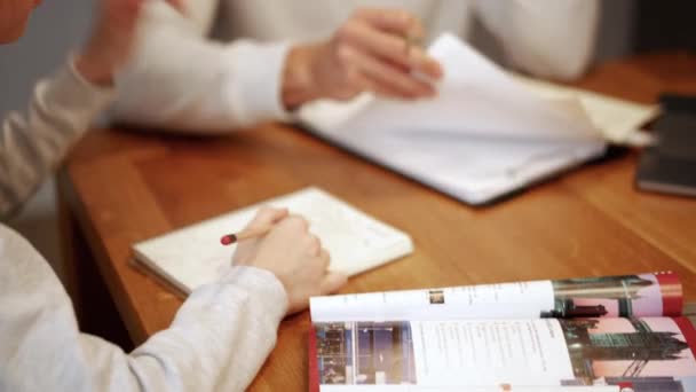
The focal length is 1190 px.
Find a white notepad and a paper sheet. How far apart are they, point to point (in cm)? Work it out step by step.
White notepad: at (311, 203), depth ~ 113.5 cm
Paper sheet: at (472, 103), depth ~ 120.3 cm
Difference across the image ~ 18.9 cm
Depth difference = 120.3 - 113.5 = 6.8 cm
Total distance = sqrt(difference across the image**2 + depth difference**2) = sqrt(18.9**2 + 6.8**2) = 20.1 cm
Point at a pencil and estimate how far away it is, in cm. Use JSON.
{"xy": [245, 235], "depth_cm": 99.3}
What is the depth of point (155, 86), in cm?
132.8
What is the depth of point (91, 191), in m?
1.222
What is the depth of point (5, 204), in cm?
122.9
